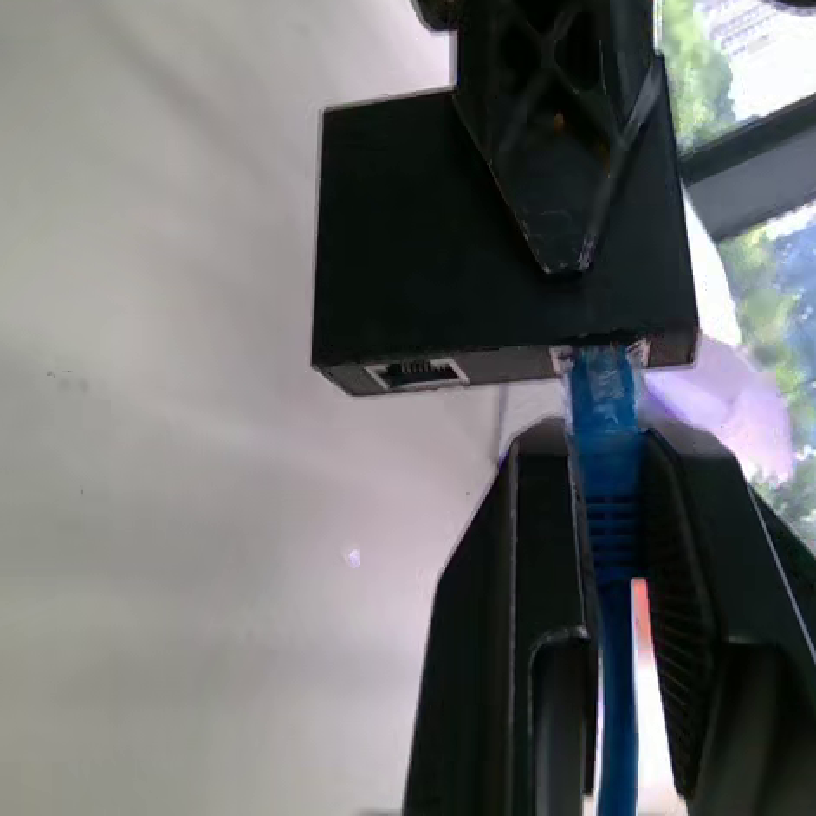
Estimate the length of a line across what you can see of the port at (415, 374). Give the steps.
True span ≈ 1.4 cm
Opposite edges: (374, 378), (462, 370)
Span in the image = √((462 − 374)² + (378 − 370)²) = 88 px
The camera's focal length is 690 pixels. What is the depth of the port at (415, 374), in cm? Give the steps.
Distance = focal length × true span ÷ span in the image = 690 × 1.4 ÷ 88 = 11.0 cm
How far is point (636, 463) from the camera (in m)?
0.086
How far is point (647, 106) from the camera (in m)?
0.094
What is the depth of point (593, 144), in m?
0.089
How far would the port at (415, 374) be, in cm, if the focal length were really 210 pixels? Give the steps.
Distance = focal length × true span ÷ span in the image = 210 × 1.4 ÷ 88 = 3.3 cm
